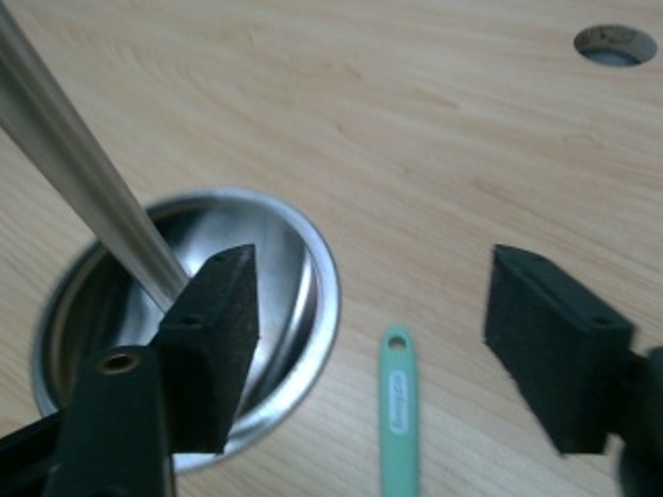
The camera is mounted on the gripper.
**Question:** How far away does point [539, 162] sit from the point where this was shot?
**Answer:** Around 24.4 centimetres.

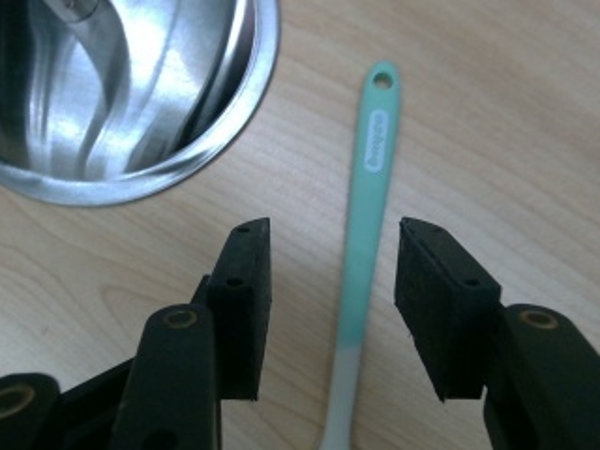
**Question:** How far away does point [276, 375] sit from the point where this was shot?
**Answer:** Around 15.3 centimetres.

